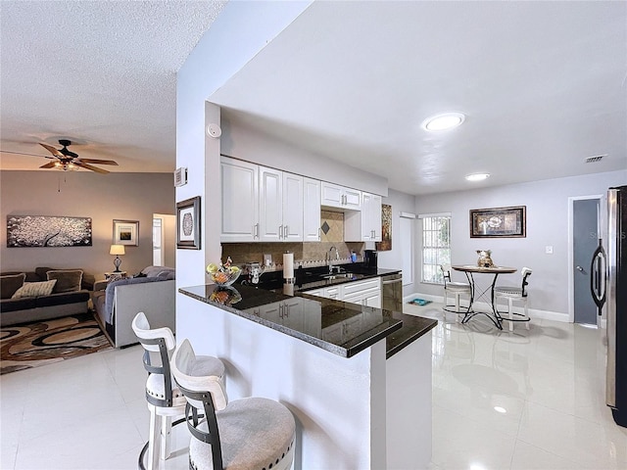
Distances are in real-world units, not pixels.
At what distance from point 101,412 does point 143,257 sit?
5100 mm

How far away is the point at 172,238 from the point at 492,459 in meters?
7.12

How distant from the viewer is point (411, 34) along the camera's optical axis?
1367 mm

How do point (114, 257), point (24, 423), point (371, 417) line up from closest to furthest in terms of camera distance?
point (371, 417) < point (24, 423) < point (114, 257)

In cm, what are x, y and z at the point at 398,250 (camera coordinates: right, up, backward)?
(186, -33, -607)

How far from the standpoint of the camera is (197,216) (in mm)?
2031

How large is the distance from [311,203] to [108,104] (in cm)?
227

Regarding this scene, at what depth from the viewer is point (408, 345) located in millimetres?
1383

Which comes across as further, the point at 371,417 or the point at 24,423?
the point at 24,423

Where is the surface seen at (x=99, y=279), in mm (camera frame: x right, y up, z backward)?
(-4707, -980, -6082)

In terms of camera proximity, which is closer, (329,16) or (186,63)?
(329,16)

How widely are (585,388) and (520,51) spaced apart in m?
3.00

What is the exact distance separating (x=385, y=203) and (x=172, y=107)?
13.4ft

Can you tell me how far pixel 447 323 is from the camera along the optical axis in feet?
15.1

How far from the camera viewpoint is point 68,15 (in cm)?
161

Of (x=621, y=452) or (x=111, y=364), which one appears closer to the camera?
(x=621, y=452)

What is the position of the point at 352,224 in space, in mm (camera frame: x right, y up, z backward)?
(620, 165, -4434)

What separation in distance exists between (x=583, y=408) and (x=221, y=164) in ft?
11.9

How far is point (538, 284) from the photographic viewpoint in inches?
194

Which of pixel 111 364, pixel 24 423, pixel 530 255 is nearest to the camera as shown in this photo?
pixel 24 423

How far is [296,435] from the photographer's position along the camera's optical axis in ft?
4.29

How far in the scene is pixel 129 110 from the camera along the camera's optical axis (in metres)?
2.82

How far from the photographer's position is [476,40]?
55.8 inches
